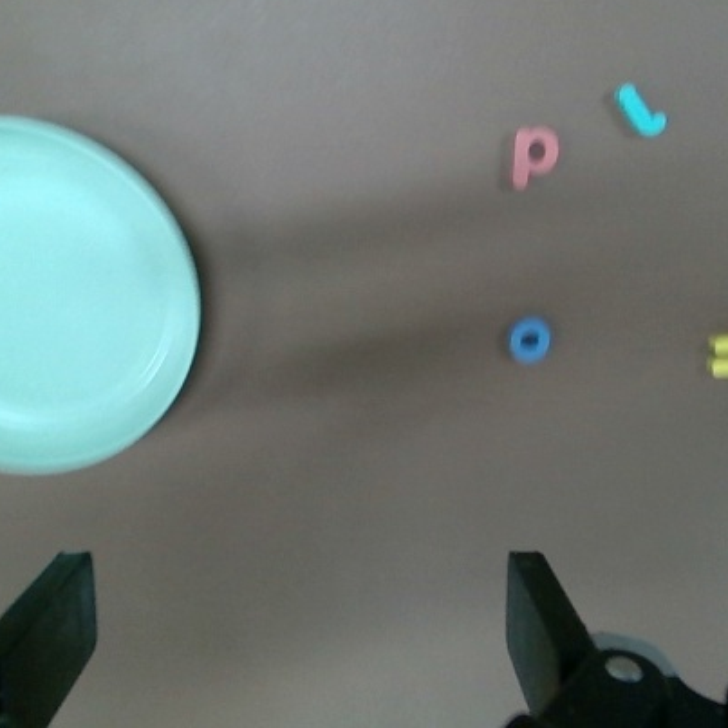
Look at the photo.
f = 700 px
Operator: How much left-right adjustment before the fingers are lined up with the plate at pixel (9, 275)?
Robot: Left by 180 millimeters
Operator: Along the approach axis only, how far from the fingertips to the plate at pixel (9, 275)?
Robot: ~234 millimeters
Operator: Should the gripper go up or down in the onboard camera view so it's aimed squarely at the plate at pixel (9, 275)?
Robot: Up
